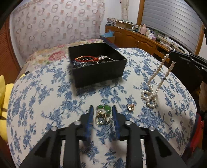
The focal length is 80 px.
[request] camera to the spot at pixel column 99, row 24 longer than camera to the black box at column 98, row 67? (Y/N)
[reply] Y.
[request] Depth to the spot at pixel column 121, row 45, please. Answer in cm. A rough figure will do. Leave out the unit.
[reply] 159
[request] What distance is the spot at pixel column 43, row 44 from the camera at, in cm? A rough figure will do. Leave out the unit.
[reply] 127
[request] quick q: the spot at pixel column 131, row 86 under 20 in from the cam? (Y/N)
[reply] Y.
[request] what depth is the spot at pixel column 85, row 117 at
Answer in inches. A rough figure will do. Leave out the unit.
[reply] 4
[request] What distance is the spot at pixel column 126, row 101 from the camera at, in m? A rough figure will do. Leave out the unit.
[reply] 0.17
